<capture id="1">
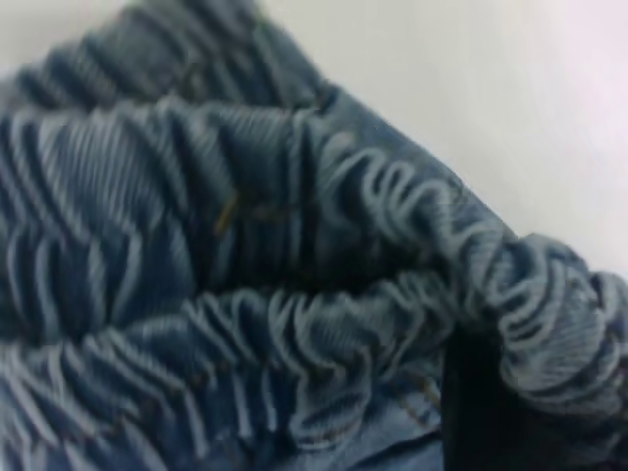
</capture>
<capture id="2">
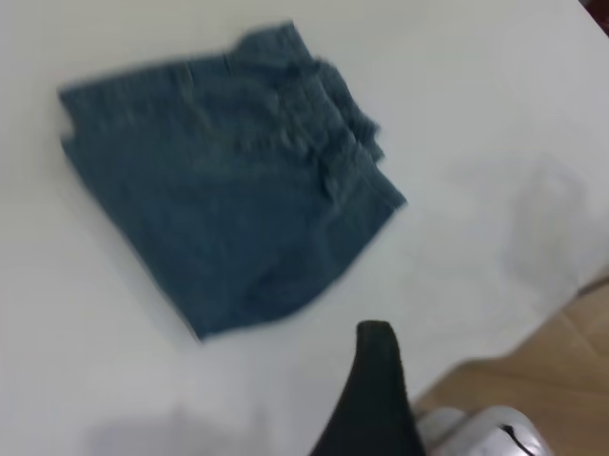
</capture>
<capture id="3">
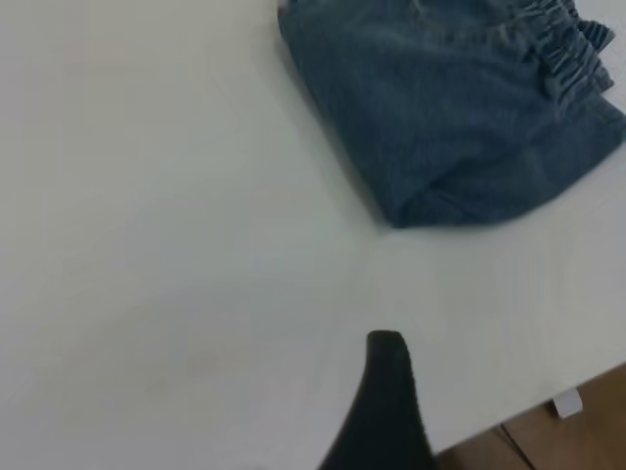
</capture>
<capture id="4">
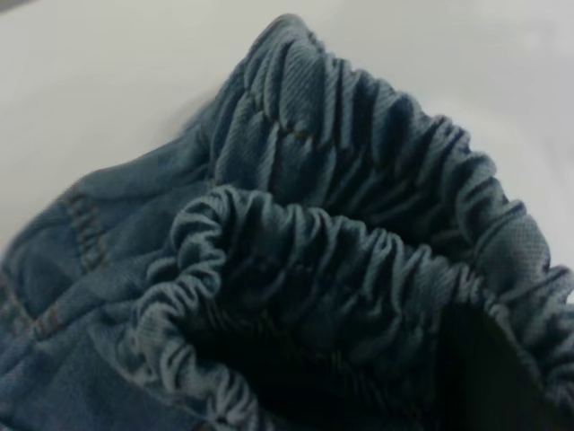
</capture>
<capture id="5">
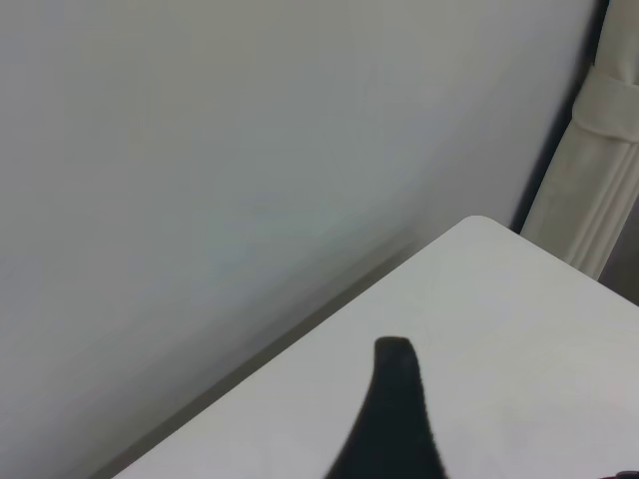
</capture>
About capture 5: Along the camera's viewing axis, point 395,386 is 0.10 m out.
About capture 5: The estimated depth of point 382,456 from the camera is 0.08 m.
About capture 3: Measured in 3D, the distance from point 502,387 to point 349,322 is 0.13 m.
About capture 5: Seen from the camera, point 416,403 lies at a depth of 0.10 m.
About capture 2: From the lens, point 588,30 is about 0.77 m away.
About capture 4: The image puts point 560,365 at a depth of 0.10 m.
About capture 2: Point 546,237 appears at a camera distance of 0.68 m.
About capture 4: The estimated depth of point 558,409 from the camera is 0.09 m.
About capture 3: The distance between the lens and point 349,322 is 0.45 m.
